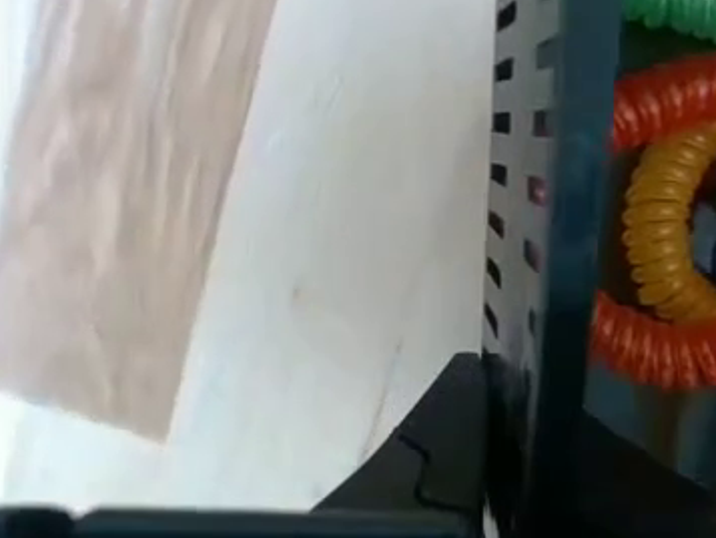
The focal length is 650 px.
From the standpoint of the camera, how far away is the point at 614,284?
11.3 centimetres

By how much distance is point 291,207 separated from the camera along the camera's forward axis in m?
0.138

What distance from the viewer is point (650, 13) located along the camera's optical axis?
0.313 ft

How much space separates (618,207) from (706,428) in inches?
1.95

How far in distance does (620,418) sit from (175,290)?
3.76 inches

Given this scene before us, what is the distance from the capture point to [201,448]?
0.490ft

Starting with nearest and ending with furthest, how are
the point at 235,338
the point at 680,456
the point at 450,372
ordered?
the point at 450,372 → the point at 680,456 → the point at 235,338

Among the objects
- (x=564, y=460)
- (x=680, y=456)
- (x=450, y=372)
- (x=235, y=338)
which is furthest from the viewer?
(x=235, y=338)

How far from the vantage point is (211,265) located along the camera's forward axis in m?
0.143

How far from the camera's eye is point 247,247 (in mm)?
141

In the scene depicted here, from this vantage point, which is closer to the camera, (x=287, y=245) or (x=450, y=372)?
(x=450, y=372)

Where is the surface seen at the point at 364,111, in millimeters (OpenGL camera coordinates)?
(1, 32, -133)

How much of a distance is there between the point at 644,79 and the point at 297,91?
0.223ft

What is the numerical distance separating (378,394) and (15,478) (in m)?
0.086

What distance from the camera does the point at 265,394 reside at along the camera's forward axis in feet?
0.477

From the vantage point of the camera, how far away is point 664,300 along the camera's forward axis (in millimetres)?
104

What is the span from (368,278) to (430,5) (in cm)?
5.7

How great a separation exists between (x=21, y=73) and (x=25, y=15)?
0.038 feet

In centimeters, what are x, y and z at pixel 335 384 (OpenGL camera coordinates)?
(-0.4, -2.5, -14.3)

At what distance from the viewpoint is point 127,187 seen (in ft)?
0.467

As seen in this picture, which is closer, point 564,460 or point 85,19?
point 564,460

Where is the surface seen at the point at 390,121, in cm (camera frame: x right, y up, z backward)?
(0.7, 3.0, -13.3)
